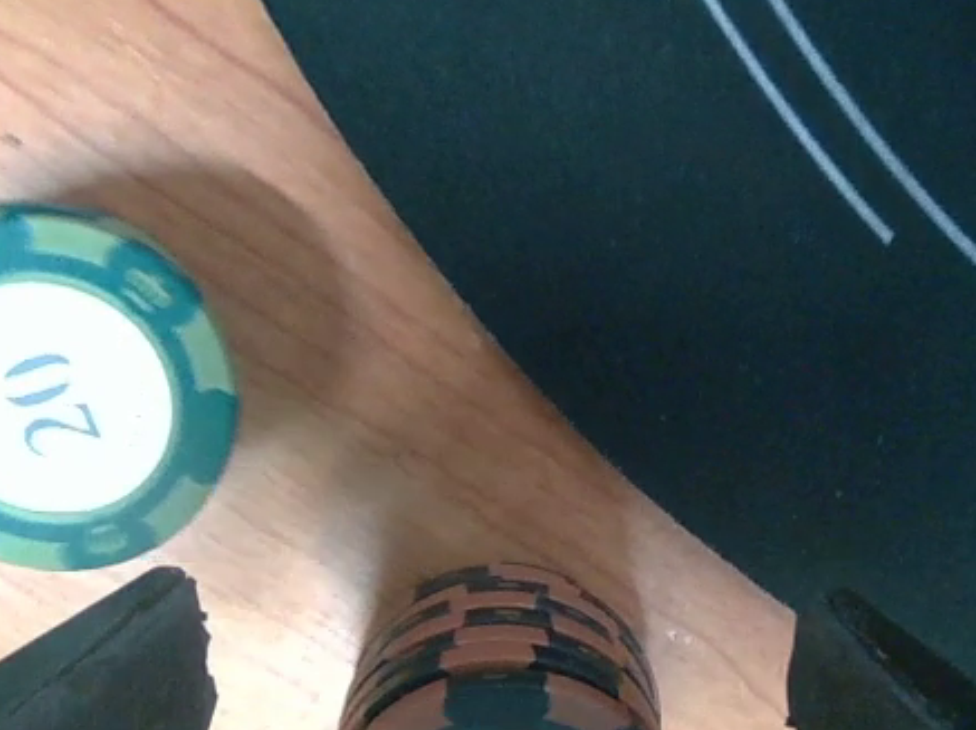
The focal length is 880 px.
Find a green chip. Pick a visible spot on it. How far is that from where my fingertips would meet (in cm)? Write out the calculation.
Where the fingertips would meet: at (509, 632), depth ≈ 9.5 cm
Green chip: at (48, 400), depth ≈ 9.4 cm
Ahead = object depth − fingertip depth = 9.4 − 9.5 = -0.1 cm
Right of the fingertips ≈ -5.0 cm
Down from the fingertips ≈ -2.5 cm
Straight-line distance = √(ahead² + right² + down²) = √((-0.1)² + (-5.0)² + (-2.5)²) = 5.6 cm
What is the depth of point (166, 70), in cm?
10.8
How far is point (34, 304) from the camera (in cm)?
9.2
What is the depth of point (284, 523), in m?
0.12
